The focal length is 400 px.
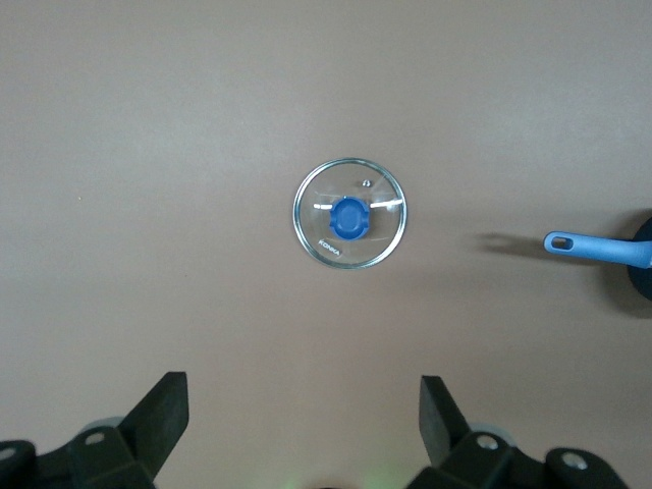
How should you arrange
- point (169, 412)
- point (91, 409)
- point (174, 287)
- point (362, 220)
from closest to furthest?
point (169, 412)
point (362, 220)
point (174, 287)
point (91, 409)

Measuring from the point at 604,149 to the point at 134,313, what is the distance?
2.543 ft

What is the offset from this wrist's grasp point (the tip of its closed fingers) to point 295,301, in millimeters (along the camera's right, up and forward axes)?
(-43, -22, 474)

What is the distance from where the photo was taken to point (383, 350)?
0.649 m

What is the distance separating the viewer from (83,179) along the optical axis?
0.612 metres

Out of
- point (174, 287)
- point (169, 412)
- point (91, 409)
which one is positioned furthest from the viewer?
point (91, 409)

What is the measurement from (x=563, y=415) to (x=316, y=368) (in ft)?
1.391

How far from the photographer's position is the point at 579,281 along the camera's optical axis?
0.616 metres

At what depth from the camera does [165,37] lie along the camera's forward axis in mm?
568

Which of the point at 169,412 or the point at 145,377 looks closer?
the point at 169,412

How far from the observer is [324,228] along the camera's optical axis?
24.13 inches

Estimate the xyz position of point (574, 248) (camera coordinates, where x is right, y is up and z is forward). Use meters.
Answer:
(0.317, 0.001, 0.508)

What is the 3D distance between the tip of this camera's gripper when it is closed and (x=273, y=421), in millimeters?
574

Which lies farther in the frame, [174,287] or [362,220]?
[174,287]

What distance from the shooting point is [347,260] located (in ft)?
2.036

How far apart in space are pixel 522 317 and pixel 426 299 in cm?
15.8

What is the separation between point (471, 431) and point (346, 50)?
1.843 feet

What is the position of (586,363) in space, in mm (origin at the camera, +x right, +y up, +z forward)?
(421, -187, 640)

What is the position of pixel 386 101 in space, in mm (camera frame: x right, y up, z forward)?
(84, 215, 575)

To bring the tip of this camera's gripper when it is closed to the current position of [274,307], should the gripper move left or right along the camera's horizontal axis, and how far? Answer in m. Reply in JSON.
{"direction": "left", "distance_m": 0.078}

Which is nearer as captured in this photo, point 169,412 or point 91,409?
point 169,412

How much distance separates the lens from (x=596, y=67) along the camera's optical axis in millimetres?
556

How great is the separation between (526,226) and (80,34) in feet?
2.368

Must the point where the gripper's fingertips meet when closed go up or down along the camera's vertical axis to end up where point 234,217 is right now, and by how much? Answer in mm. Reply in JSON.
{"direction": "up", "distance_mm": 111}

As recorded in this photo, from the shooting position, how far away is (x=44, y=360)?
0.673 meters

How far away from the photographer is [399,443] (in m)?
0.679

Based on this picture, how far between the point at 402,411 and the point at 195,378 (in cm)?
35.8
